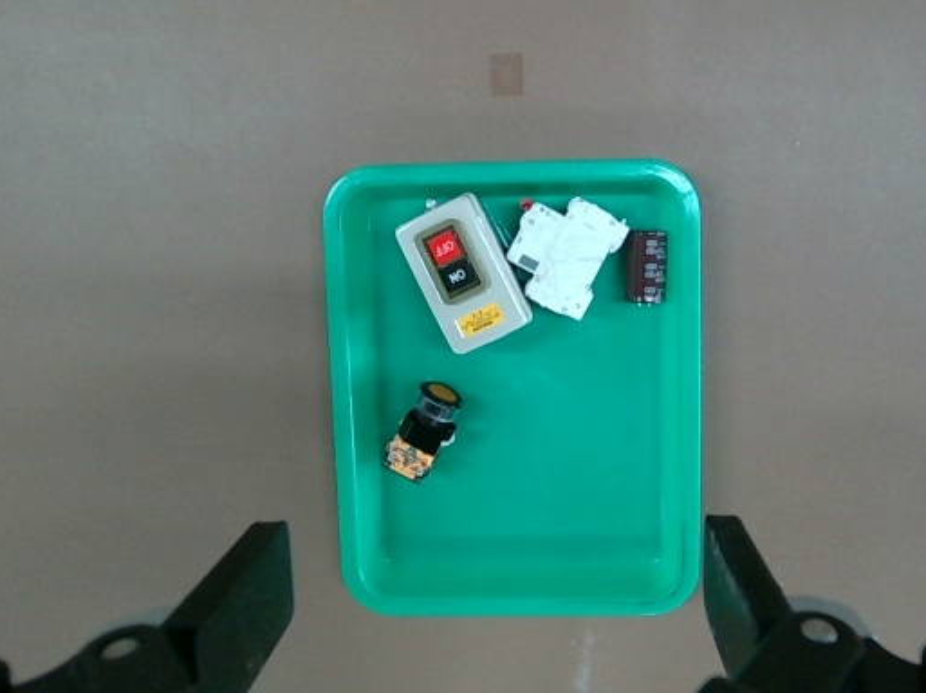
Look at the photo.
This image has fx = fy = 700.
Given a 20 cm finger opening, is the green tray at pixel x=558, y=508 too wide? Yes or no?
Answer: yes
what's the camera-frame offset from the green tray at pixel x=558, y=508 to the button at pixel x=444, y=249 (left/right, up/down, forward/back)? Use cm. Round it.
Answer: left: 8 cm; up: 19 cm; back: 7 cm
